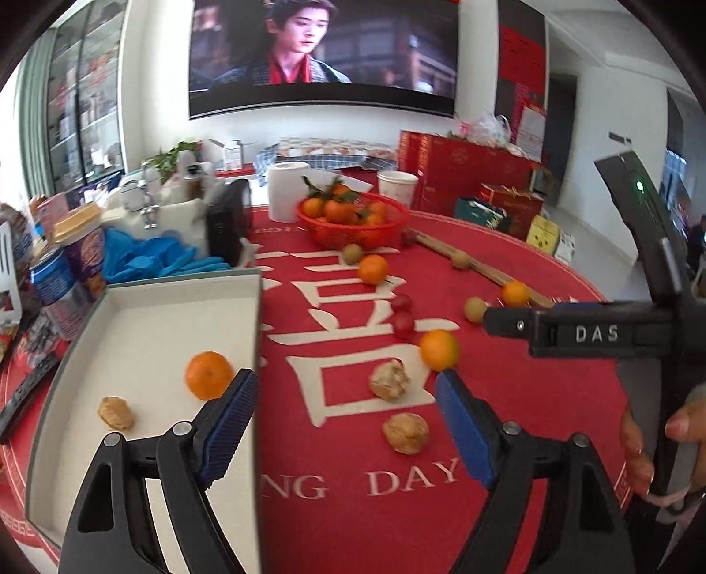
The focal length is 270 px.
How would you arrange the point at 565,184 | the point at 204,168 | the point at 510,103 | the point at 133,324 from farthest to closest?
the point at 565,184 > the point at 510,103 > the point at 204,168 > the point at 133,324

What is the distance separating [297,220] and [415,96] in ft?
5.61

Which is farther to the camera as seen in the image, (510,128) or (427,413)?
(510,128)

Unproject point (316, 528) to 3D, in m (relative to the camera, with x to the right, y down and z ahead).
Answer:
(-0.018, 0.136, 0.121)

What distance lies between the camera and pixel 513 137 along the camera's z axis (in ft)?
5.62

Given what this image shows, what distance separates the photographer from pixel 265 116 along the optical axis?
4.823 feet

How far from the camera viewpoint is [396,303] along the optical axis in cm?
27.0

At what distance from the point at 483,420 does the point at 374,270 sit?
0.782ft

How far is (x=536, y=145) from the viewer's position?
1748 millimetres

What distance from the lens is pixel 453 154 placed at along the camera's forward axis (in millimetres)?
1270

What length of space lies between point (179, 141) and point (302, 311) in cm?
200.5

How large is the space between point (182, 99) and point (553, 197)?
13.816 feet

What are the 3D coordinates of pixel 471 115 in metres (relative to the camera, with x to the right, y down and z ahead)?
(0.985, -1.465, 1.590)

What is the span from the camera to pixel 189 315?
25.6cm

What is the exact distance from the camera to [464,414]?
79mm

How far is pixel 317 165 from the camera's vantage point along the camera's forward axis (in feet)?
4.75

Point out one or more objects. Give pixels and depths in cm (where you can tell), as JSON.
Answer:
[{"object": "walnut", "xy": [115, 413]}, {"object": "shallow white tray", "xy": [146, 309], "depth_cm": 25.7}, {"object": "red tablecloth", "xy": [529, 419], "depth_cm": 17.6}, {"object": "orange", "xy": [208, 375], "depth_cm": 16.8}]

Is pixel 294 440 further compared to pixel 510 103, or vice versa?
pixel 510 103
